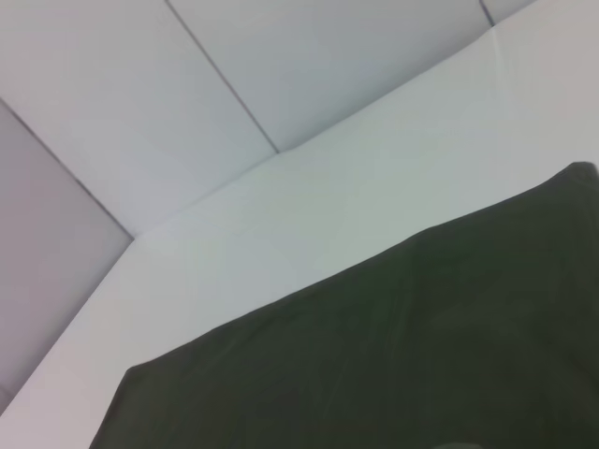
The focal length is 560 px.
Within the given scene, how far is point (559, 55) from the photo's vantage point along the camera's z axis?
2.010 ft

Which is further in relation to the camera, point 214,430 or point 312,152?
point 312,152

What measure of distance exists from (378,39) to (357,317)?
529 millimetres

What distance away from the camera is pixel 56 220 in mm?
1082

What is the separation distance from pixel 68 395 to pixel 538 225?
2.059 ft

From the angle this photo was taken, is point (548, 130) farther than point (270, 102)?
No

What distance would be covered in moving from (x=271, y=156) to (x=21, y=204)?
1.507ft

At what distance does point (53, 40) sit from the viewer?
37.91 inches

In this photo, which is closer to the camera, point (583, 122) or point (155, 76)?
point (583, 122)

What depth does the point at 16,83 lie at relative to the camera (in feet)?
3.394

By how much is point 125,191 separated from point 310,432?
0.860 meters

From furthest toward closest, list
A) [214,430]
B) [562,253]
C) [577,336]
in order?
[214,430], [562,253], [577,336]

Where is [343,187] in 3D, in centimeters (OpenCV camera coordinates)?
(4.7, -4.8, 70.0)

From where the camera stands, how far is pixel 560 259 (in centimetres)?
36.8

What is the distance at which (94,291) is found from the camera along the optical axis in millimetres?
1098

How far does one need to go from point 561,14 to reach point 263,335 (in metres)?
0.534

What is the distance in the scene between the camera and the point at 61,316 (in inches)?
40.34

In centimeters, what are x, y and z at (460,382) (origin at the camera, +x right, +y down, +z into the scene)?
(9.2, 9.3, 34.0)

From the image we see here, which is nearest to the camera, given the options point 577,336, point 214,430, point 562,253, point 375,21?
point 577,336

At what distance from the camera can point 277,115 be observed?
0.960m

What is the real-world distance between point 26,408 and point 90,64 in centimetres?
56.1

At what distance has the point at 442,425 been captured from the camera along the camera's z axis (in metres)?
0.323

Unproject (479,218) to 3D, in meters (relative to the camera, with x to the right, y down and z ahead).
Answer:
(0.141, -0.006, 0.461)
